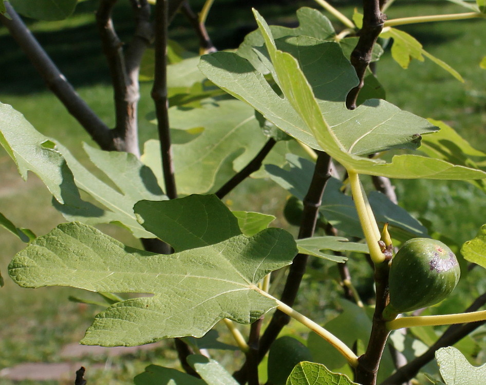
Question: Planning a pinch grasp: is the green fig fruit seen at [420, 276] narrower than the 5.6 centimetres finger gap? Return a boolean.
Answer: true

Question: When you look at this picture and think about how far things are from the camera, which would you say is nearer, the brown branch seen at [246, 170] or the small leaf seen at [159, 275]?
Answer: the small leaf

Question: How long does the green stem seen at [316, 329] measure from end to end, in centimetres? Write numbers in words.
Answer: seven centimetres

